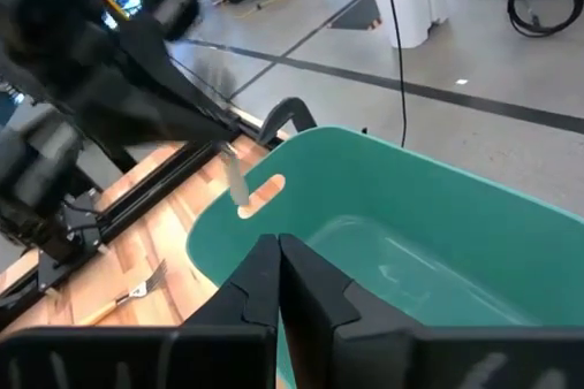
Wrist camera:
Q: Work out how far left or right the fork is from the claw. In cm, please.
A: Approximately 14.4cm left.
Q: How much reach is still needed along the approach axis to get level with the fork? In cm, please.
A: Roughly 33.6cm.
